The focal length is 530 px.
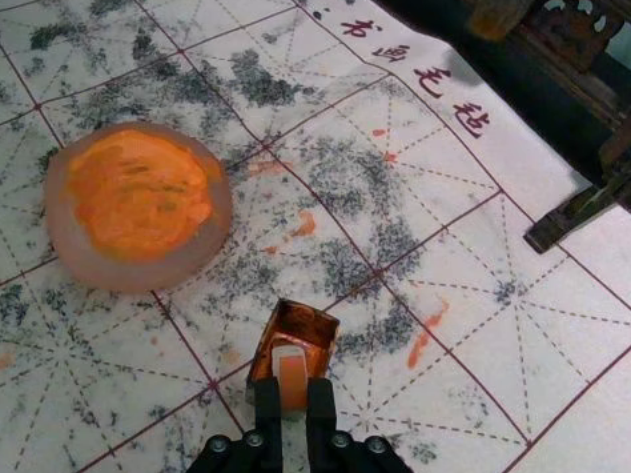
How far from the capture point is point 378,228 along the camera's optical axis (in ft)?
0.93

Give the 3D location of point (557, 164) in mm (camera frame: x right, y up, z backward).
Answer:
(144, 43, -325)

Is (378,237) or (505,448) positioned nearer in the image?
(505,448)

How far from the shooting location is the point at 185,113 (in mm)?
312

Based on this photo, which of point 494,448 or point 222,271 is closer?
point 494,448

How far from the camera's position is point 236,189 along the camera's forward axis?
0.946 ft

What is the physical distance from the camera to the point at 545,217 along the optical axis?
282 millimetres

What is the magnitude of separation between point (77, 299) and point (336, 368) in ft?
0.42

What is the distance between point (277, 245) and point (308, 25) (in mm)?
182

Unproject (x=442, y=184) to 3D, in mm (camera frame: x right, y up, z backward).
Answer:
(71, 30, -304)

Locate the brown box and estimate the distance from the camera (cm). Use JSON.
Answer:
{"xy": [314, 323], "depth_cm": 20.9}

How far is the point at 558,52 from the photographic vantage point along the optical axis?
28.7 cm

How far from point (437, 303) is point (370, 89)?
141 millimetres

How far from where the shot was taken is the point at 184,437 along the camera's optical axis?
0.22 m

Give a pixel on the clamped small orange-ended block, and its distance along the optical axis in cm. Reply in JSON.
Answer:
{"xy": [294, 372], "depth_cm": 16.1}

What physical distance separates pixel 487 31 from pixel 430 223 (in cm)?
10.9

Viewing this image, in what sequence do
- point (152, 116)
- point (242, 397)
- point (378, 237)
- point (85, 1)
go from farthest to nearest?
point (85, 1)
point (152, 116)
point (378, 237)
point (242, 397)

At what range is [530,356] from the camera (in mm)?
260

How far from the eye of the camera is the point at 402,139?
0.31 m
